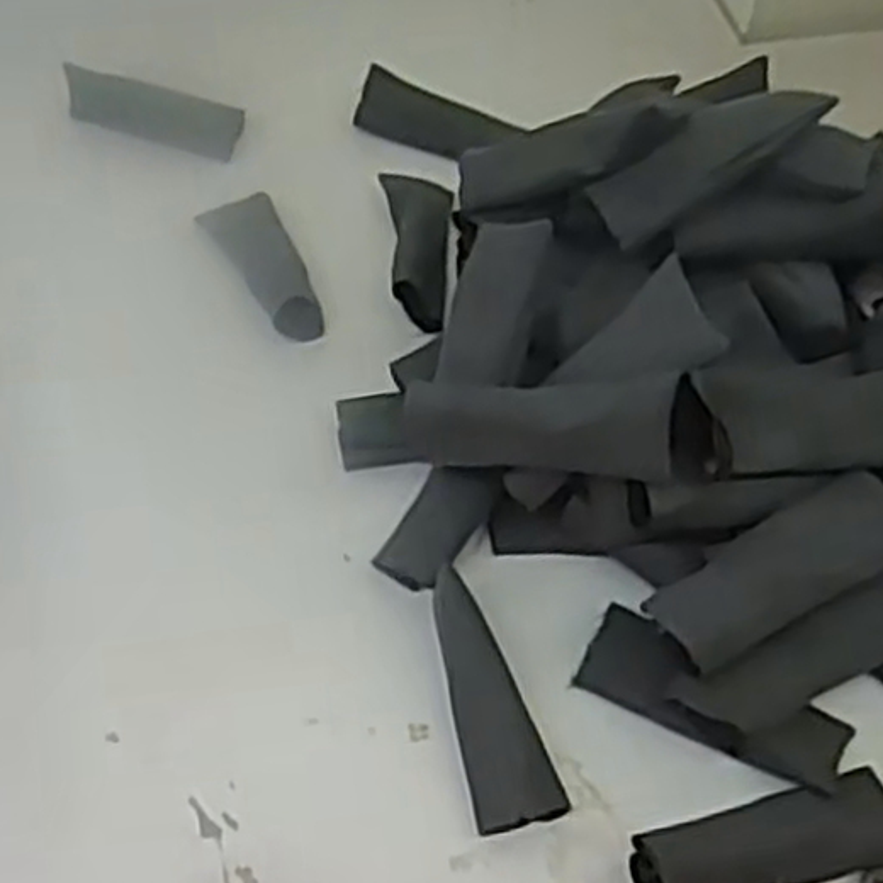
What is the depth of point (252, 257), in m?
0.649
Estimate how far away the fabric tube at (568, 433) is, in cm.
49.6
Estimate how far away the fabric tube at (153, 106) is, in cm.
72.7
